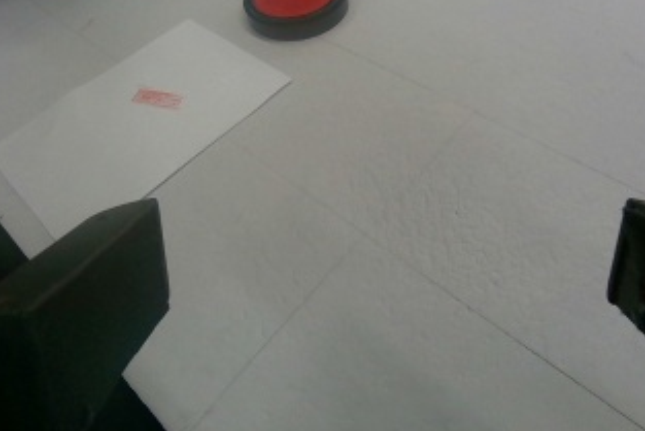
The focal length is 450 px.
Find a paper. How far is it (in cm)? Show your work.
Position in the image: (87, 159)
Opposite edges: (27, 201), (239, 50)
Apparent span = √((239 - 27)² + (201 - 50)²) = 260 px
Real span ≈ 14.5 cm
Depth = focal length · real span / apparent span = 450 · 14.5 / 260 = 25.1 cm
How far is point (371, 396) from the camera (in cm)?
16.4
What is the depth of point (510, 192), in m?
0.207
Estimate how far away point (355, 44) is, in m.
0.275
